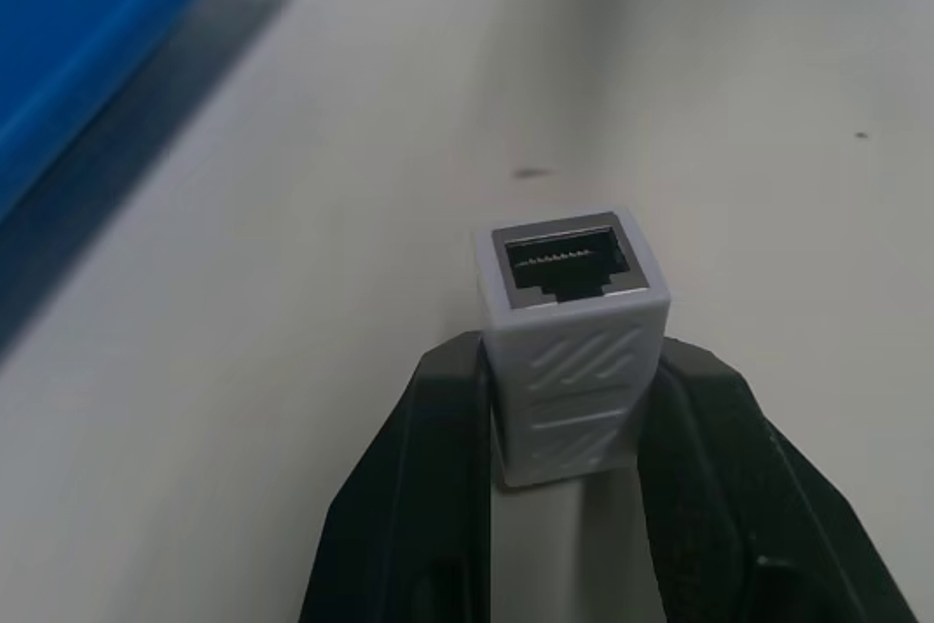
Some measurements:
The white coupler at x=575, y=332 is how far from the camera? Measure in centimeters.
7.9 cm.
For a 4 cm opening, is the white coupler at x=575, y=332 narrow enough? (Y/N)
Y.
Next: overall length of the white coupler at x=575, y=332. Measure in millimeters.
35 mm.
